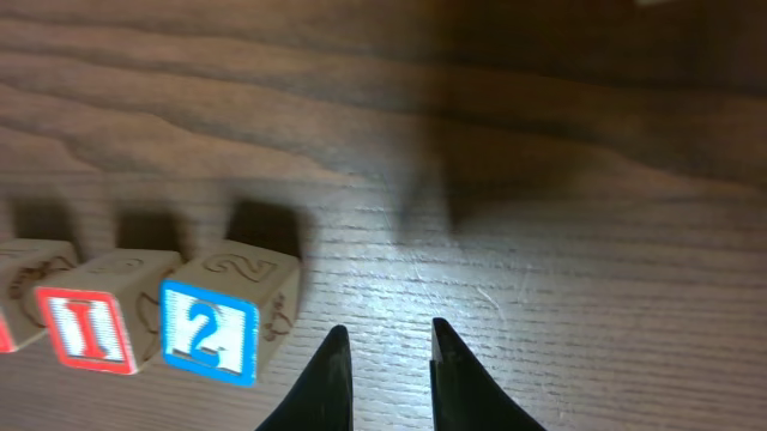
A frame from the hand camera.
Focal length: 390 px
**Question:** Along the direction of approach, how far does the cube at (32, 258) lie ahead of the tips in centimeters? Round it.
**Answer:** I'd say 5cm.

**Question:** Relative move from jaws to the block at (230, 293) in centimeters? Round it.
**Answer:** I'd say 4cm to the left, 1cm up and 1cm forward.

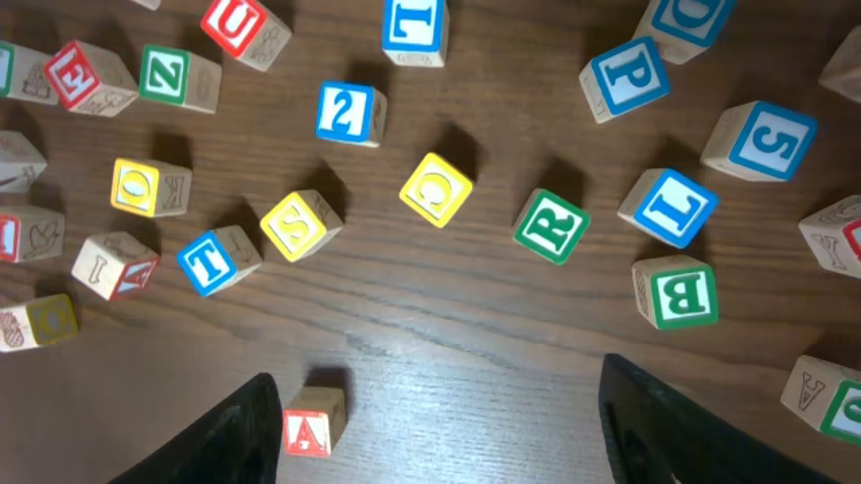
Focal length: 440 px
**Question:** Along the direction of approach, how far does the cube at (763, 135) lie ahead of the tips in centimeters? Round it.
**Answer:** I'd say 13cm.

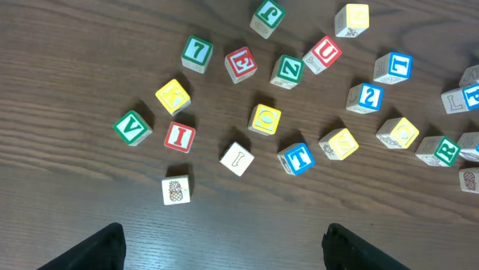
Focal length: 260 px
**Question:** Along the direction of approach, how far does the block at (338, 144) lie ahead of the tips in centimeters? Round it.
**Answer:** I'd say 22cm.

